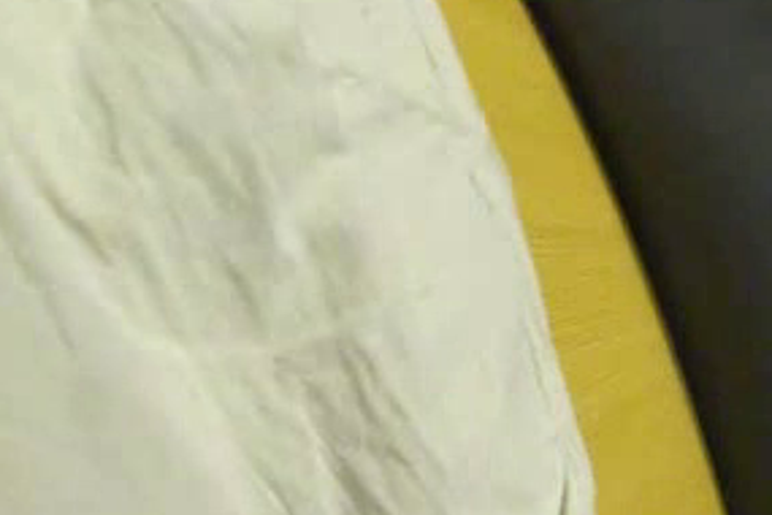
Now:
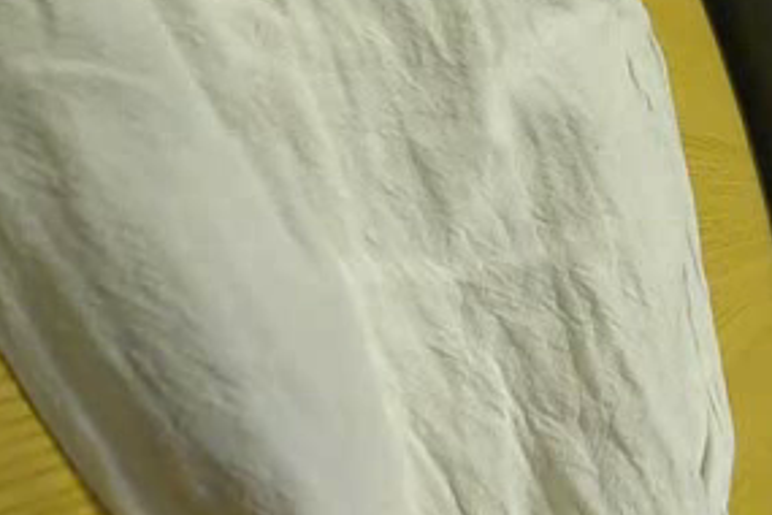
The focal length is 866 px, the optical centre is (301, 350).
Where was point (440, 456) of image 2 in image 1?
[257, 475]
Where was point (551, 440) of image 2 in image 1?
[350, 462]
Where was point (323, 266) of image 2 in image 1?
[157, 347]
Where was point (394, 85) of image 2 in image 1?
[204, 220]
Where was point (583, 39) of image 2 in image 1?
[355, 168]
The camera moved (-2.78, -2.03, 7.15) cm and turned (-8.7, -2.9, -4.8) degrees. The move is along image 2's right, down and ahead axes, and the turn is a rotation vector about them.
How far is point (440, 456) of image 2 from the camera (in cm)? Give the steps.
Same point in image 1: (257, 475)
Lens distortion: too large to triangulate
Depth: about 16.1 cm
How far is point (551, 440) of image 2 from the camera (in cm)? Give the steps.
Same point in image 1: (350, 462)
Lens distortion: too large to triangulate
Depth: about 16.7 cm
